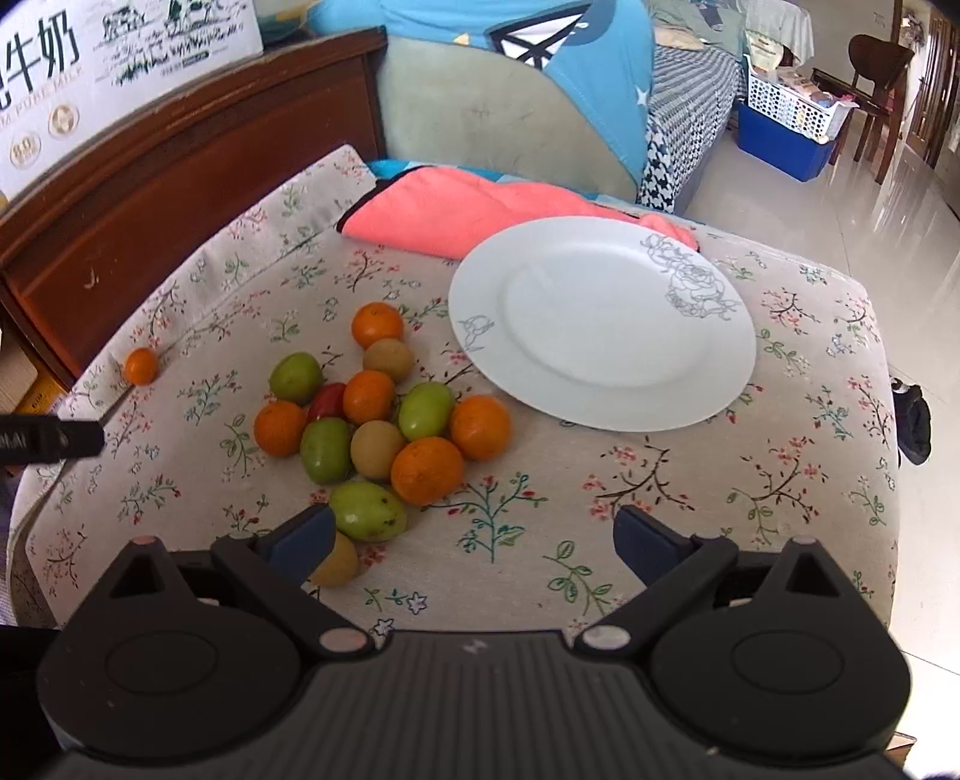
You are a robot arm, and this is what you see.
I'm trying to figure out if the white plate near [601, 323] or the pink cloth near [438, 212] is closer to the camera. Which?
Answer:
The white plate is in front.
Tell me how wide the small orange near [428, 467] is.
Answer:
That'd be about 3.5 cm.
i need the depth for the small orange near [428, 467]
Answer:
Roughly 19.5 cm.
